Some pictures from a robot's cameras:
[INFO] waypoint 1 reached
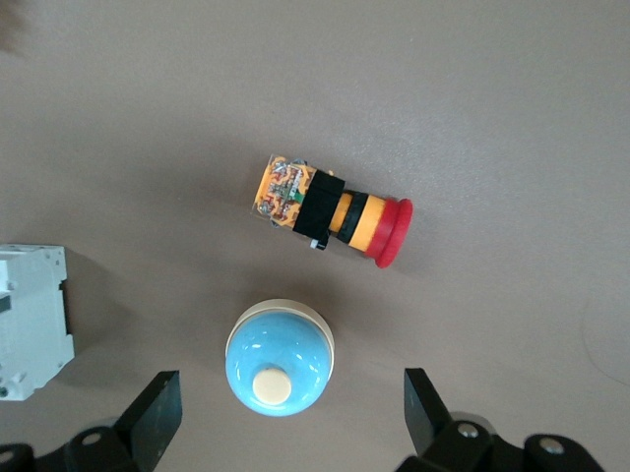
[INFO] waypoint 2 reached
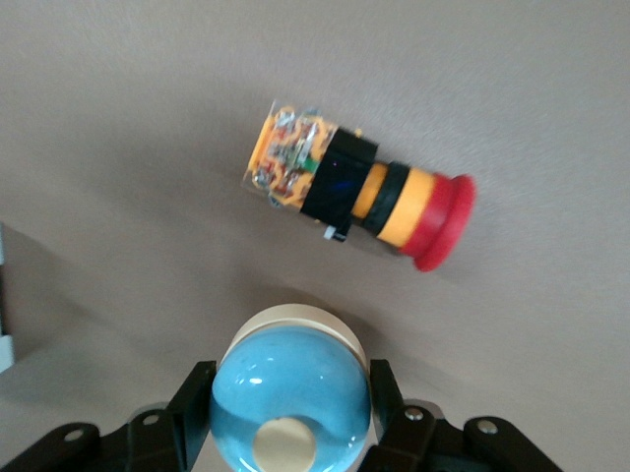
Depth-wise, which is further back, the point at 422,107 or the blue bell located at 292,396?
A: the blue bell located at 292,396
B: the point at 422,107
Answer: B
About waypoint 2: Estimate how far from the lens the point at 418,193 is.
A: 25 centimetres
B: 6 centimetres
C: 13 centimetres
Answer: C
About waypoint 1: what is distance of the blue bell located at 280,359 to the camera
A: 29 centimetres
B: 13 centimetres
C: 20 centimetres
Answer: C
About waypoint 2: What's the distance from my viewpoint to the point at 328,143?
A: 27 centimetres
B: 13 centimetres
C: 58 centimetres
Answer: B
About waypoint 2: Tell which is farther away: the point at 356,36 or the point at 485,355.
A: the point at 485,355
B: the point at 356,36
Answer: A
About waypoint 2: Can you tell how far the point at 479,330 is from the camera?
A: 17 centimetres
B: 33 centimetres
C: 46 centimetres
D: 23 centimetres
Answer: A
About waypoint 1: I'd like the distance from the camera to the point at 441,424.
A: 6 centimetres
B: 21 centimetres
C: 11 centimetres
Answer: C
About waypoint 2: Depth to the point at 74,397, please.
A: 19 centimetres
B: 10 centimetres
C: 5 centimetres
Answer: A
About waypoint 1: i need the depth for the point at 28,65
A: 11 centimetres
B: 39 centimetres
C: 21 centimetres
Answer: C
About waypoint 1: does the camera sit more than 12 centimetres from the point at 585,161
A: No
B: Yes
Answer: B
